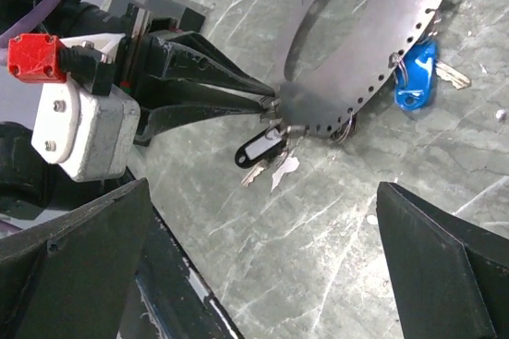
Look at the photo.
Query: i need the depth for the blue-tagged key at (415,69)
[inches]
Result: 9.6
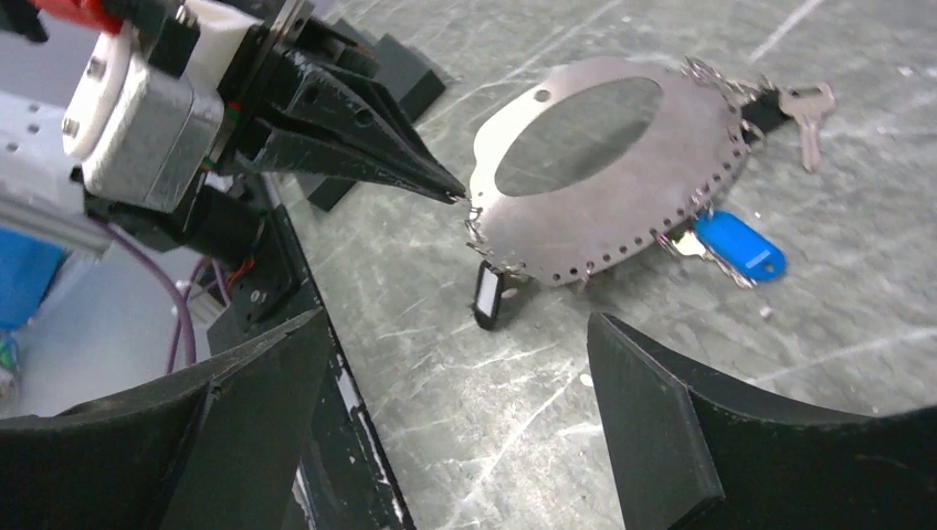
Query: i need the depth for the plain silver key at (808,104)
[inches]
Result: 10.2
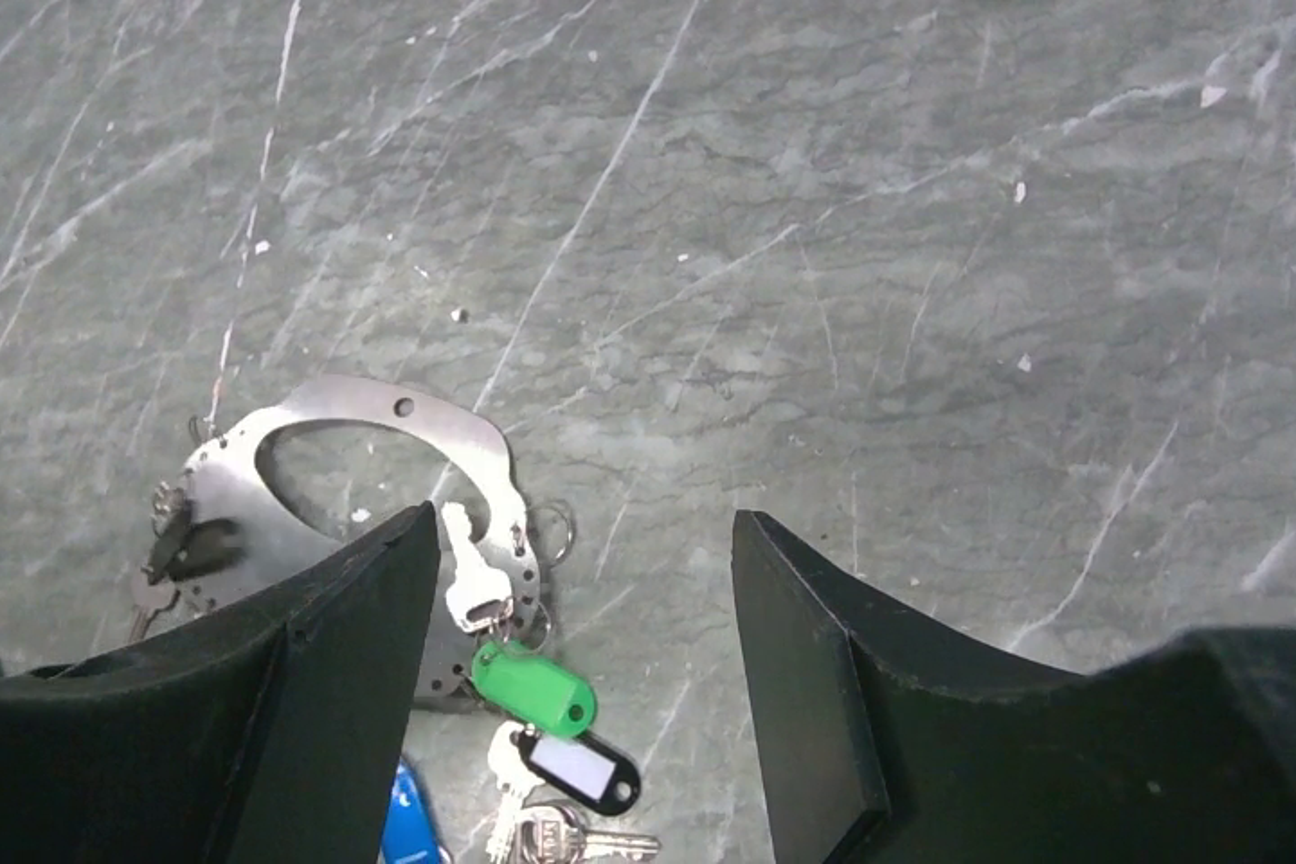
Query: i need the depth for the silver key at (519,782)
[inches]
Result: 11.5
